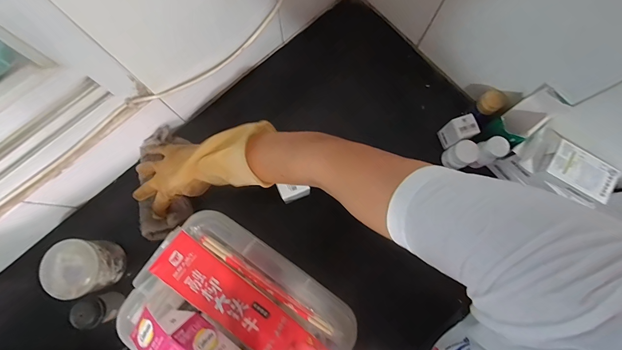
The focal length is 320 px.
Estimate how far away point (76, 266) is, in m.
0.488
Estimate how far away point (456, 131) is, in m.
0.565
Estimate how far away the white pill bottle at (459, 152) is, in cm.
57.5
